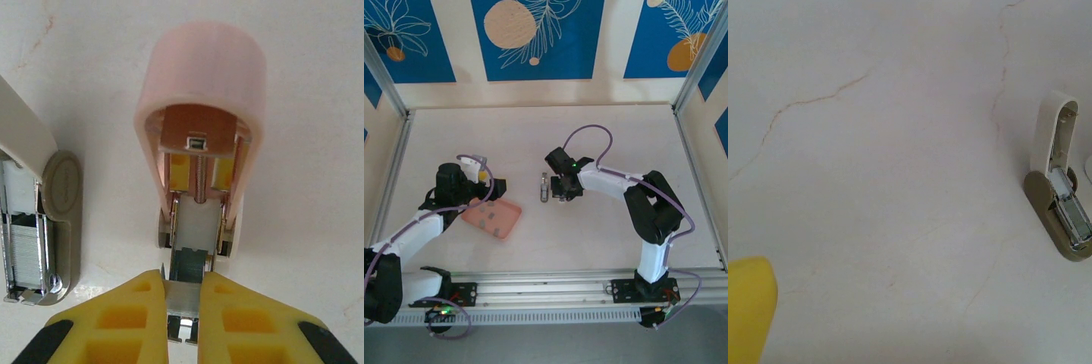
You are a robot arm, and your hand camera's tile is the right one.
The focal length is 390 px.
The beige stapler near 1062,201 right of the gripper? (Y/N)

Y.

Along the gripper's pointing direction, how far is the fingertip plane from the beige stapler near 1062,201 in cm?

14.7 centimeters.

